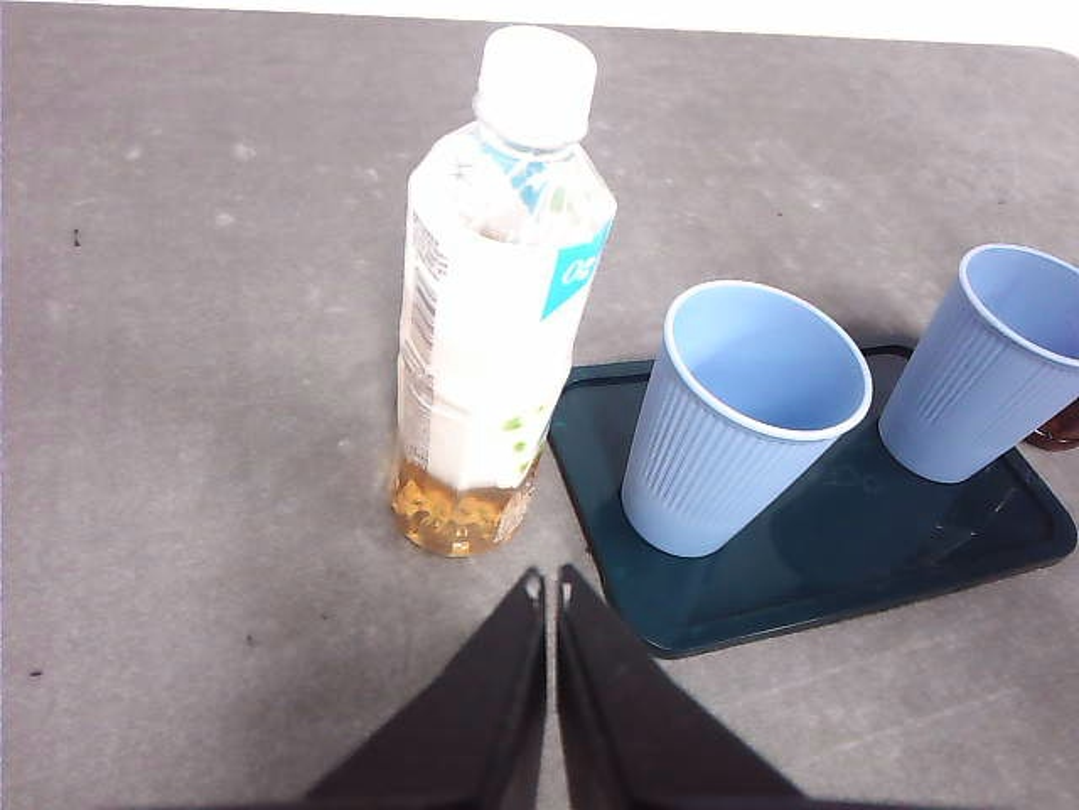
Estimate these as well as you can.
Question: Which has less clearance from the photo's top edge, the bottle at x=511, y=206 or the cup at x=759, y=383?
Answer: the bottle

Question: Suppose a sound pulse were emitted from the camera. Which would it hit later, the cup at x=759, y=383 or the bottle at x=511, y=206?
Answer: the cup

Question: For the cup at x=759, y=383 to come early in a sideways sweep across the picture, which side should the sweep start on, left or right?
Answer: right

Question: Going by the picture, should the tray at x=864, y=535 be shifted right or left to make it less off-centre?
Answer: left

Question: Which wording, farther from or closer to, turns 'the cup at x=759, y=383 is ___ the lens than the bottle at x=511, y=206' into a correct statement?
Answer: farther from

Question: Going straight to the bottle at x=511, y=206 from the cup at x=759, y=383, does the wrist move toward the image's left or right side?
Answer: left

